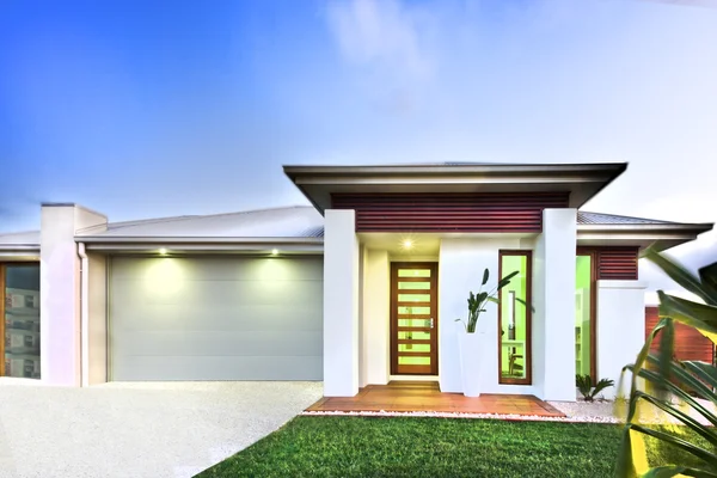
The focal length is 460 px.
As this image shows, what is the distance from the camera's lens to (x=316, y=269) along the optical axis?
8.80 m

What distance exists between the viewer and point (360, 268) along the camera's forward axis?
7.40m

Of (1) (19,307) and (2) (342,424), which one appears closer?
(2) (342,424)

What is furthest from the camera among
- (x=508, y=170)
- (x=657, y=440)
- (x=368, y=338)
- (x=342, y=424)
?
(x=368, y=338)

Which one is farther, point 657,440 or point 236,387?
point 236,387

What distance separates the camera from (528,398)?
21.5 feet

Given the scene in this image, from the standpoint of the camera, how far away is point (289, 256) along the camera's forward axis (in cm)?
880

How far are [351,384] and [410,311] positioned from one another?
230 cm

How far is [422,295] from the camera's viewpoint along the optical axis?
8492 mm

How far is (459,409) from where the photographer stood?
5.91 meters

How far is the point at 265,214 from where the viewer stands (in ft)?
34.8

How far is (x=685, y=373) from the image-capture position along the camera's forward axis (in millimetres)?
1253

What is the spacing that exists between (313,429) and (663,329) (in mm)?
4474

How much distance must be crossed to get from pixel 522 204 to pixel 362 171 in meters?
2.41

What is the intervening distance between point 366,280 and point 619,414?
257 inches

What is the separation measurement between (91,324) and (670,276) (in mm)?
9258

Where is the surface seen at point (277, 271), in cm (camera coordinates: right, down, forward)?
(-154, 63, 882)

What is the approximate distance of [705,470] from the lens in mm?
1262

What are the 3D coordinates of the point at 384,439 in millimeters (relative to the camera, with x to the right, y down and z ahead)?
(257, 2002, 4629)

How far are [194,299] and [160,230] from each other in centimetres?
145

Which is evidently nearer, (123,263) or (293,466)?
(293,466)

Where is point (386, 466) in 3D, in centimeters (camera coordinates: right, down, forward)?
(23, 190, 386)

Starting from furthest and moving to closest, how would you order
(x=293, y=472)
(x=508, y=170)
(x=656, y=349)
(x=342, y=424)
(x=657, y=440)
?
(x=508, y=170), (x=342, y=424), (x=293, y=472), (x=657, y=440), (x=656, y=349)
